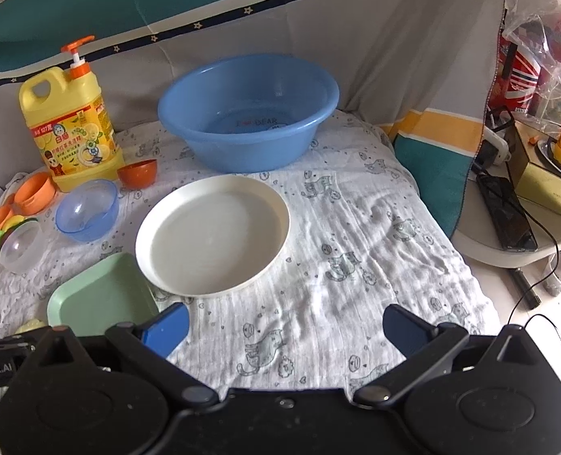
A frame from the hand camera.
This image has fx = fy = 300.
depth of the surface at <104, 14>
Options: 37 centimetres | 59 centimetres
37 centimetres

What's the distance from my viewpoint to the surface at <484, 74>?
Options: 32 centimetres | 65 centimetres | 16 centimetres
32 centimetres

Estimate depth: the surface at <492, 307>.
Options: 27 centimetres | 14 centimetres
27 centimetres

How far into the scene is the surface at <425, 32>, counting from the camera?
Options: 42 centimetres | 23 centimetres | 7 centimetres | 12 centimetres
42 centimetres

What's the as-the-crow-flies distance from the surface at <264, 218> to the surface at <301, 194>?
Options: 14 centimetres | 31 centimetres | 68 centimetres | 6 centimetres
6 centimetres

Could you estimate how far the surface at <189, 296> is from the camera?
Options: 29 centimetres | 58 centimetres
29 centimetres

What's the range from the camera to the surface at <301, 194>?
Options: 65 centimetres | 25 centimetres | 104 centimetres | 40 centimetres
40 centimetres

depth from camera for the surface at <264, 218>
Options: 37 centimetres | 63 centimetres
37 centimetres

